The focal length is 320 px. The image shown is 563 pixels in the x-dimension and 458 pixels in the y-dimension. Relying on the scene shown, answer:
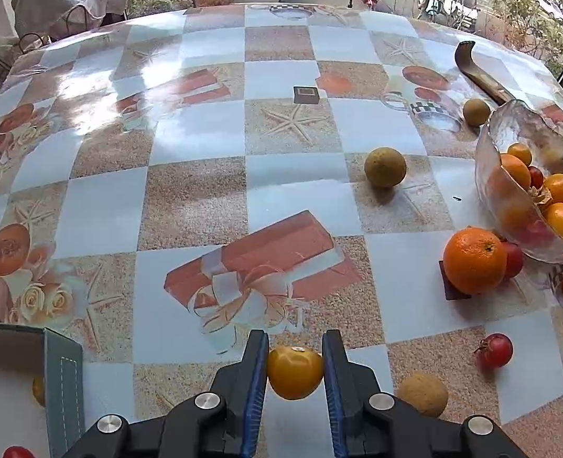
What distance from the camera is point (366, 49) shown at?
290 mm

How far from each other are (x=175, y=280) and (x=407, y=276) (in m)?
0.129

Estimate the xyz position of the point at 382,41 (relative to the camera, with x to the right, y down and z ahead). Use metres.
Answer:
(0.106, -0.207, 0.298)

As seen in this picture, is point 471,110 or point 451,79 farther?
point 451,79

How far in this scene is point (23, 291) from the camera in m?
0.158

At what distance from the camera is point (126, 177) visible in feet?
0.659

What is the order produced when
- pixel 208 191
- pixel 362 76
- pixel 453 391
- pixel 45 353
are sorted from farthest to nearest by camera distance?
pixel 362 76 > pixel 208 191 > pixel 453 391 > pixel 45 353

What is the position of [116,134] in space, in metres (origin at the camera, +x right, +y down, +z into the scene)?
(-0.129, -0.076, 0.222)

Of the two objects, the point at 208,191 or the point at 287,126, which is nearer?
the point at 208,191

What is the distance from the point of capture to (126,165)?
0.675ft

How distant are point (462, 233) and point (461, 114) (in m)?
0.155

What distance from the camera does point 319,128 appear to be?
0.226 meters

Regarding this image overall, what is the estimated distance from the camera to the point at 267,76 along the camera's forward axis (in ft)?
0.846

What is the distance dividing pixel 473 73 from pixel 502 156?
168 millimetres

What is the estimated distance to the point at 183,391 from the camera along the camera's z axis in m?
0.139

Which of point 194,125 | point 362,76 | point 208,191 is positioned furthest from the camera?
point 362,76

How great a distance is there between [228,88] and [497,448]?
274 mm

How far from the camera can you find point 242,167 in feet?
0.675

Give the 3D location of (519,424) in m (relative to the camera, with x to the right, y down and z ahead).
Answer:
(0.141, 0.113, 0.126)

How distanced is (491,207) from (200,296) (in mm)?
184

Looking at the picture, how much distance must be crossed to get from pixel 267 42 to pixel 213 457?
0.328 meters

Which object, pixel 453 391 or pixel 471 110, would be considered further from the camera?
pixel 471 110

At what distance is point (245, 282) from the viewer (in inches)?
6.62
